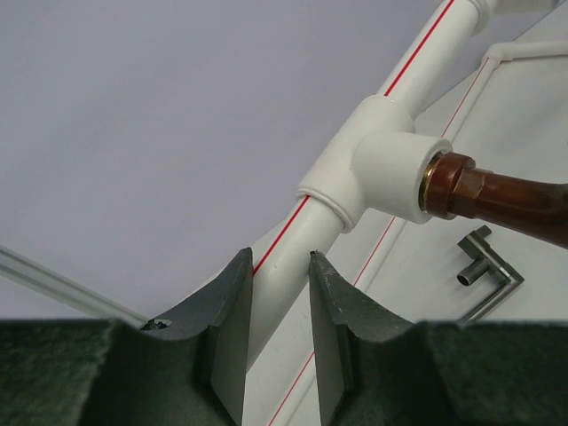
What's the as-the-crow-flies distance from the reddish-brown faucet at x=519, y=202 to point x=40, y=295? 69.7 centimetres.
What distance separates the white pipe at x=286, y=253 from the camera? 13.8 centimetres.
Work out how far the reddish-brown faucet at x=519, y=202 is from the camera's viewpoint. 11.3 centimetres.
